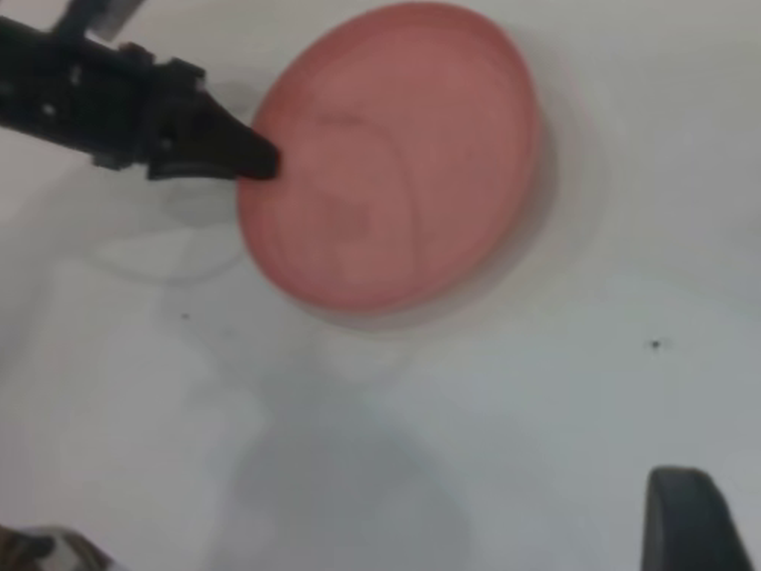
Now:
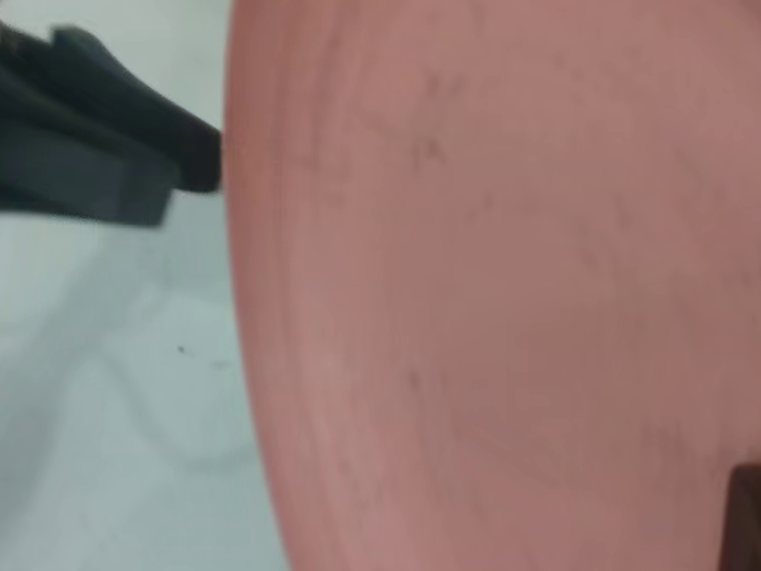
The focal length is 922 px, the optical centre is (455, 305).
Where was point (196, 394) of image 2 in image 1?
[198, 352]
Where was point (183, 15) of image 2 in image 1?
[197, 39]
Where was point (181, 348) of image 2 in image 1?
[184, 314]
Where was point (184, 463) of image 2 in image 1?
[184, 408]
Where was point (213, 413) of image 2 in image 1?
[215, 369]
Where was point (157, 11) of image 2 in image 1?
[169, 29]
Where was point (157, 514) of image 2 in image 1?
[154, 446]
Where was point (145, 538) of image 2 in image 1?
[141, 465]
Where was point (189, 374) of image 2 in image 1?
[191, 336]
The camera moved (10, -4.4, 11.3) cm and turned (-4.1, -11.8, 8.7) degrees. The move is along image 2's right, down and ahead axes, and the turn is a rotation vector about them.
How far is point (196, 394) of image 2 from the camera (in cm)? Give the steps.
In image 1: (198, 352)
Lens distortion: small
Without the rotation = (198, 352) rotated by (4.1, 11.8, -8.7) degrees = (399, 308)
Disparity in x = 399 − 196 = 203 px
Pixels from centre = 399 − 455 = -56 px
Depth = (focal length × move right − pixels from centre × move ahead) ÷ disparity = (922 × 10 − (-56) × 11.3) ÷ 203 = (9220 − (-632.8)) ÷ 203 = 9852.8 ÷ 203 = 48.5 cm
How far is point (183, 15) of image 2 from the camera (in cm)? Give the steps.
In image 1: (197, 39)
Lens distortion: small
Without the rotation = (197, 39) rotated by (4.1, 11.8, -8.7) degrees = (348, 6)
Disparity in x = 348 − 183 = 165 px
Pixels from centre = 348 − 455 = -107 px
Depth = (focal length × move right − pixels from centre × move ahead) ÷ disparity = (922 × 10 − (-107) × 11.3) ÷ 165 = (9220 − (-1209.1)) ÷ 165 = 10429.1 ÷ 165 = 63.2 cm
